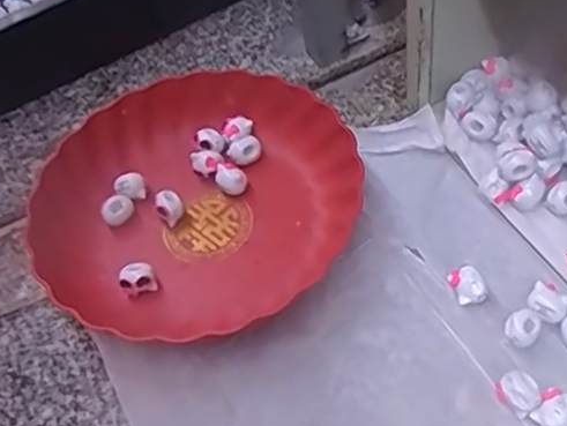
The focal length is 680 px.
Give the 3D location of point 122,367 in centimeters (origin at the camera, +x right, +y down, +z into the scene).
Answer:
(-11.4, 11.0, 48.4)

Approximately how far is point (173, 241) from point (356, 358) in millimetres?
175

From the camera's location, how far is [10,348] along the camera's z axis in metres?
0.505

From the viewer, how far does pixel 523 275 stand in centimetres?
48.2

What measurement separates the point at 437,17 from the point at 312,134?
0.130m

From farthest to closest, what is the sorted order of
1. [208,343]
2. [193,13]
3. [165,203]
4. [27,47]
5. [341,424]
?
[193,13]
[27,47]
[165,203]
[208,343]
[341,424]

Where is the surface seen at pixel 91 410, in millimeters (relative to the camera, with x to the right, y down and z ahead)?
(-130, 134, 465)

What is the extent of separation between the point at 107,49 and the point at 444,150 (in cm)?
34.2

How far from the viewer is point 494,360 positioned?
1.459 feet

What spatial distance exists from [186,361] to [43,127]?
0.292 metres

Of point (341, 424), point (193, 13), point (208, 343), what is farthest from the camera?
point (193, 13)

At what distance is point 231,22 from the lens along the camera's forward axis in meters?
0.686

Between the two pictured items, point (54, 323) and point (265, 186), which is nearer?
point (54, 323)

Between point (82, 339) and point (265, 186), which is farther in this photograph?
point (265, 186)

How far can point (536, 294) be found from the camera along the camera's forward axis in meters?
0.447

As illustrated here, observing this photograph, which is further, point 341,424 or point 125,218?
point 125,218

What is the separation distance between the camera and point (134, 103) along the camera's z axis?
57.9 centimetres

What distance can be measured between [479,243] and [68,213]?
0.317 meters

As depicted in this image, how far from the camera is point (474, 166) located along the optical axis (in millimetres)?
513

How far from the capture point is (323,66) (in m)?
0.631

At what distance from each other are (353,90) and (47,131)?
11.34 inches

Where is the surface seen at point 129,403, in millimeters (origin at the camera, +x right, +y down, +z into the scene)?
(-104, 130, 464)

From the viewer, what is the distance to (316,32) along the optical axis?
0.623 m
